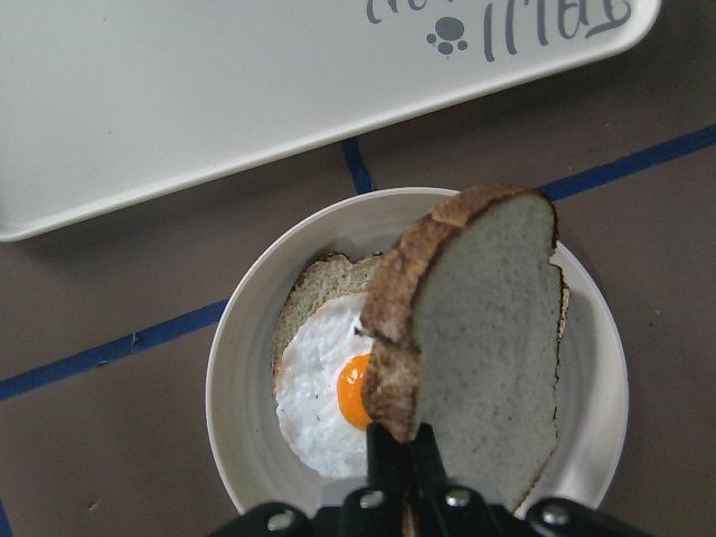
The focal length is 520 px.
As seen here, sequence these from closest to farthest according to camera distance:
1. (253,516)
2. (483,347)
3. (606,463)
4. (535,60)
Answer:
1. (253,516)
2. (483,347)
3. (606,463)
4. (535,60)

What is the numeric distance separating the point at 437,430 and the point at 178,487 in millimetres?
189

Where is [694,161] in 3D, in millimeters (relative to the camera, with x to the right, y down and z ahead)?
(175, -56, 272)

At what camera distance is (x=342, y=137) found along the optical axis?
0.264m

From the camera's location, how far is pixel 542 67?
26.8 cm

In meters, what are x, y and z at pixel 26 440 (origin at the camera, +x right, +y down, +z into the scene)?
(-0.175, 0.090, 0.271)

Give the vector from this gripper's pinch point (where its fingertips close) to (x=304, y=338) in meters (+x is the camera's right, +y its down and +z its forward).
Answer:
(-0.038, -0.024, 0.087)

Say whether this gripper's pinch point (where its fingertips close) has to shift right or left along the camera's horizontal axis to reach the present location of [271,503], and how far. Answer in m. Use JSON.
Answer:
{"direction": "left", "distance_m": 0.030}

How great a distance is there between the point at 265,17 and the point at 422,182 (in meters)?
0.119

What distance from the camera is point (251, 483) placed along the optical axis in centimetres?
25.0

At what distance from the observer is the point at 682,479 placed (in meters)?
0.271

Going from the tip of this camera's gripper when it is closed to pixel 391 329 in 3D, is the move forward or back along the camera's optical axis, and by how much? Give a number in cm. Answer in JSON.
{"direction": "back", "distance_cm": 3.7}

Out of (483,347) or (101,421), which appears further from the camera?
(101,421)

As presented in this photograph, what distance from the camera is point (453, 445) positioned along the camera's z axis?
0.145 meters

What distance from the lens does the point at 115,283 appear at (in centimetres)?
27.1

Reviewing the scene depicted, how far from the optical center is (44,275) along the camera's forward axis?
271 millimetres

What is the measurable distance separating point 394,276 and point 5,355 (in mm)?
246

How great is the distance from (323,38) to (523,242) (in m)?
0.177

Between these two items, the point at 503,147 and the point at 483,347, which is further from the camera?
the point at 503,147

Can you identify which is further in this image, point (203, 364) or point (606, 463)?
point (203, 364)

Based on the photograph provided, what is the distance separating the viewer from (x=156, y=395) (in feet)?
0.890

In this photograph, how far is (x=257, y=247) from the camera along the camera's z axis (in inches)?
10.69

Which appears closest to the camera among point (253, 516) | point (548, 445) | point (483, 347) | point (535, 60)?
point (253, 516)

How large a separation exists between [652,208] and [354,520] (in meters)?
0.241

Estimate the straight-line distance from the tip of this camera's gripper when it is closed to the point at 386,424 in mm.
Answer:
35

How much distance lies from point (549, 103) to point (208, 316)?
0.210 m

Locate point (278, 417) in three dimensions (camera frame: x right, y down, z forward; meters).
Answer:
(-0.042, 0.076, 0.264)
